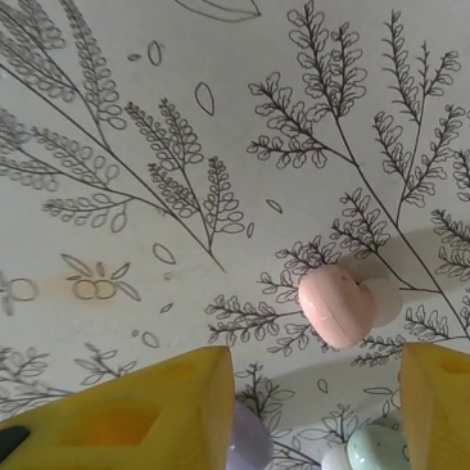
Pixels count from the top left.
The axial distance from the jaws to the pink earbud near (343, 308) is 1 inch.
